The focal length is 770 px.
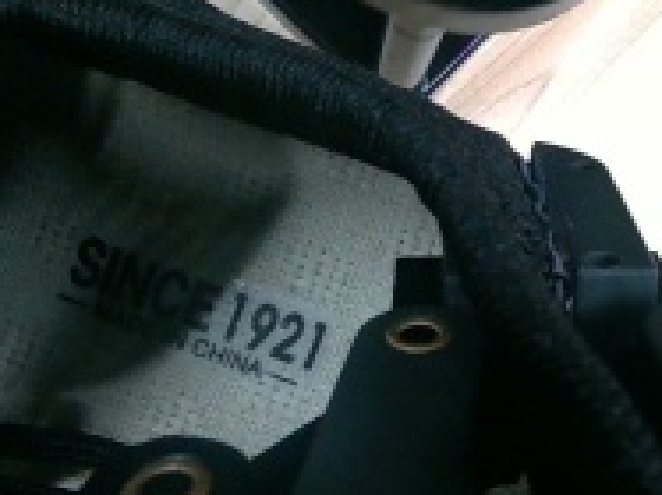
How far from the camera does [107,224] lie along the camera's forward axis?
162 mm

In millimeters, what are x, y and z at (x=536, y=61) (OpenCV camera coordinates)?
(74, -67, 268)

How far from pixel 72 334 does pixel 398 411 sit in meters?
0.108

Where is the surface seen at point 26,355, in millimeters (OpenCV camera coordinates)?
(-58, 21, 163)

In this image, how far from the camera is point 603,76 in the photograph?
0.268 meters

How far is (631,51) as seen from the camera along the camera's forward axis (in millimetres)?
269

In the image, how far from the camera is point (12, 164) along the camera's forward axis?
0.160 m

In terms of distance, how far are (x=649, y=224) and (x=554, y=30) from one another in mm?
80

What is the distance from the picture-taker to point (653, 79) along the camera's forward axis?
0.269 metres

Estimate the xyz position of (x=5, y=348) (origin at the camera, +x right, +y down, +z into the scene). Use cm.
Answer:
(-6.2, 2.0, 16.4)

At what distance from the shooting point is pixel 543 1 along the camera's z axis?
0.169 metres

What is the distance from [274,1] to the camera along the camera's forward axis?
260 mm

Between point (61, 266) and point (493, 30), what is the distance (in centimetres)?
10.8

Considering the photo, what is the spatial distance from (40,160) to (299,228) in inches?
2.03

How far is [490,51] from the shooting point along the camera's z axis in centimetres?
26.9

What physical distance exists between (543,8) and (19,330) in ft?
0.428

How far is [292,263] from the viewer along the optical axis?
152 mm

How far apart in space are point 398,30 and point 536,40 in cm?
9.3
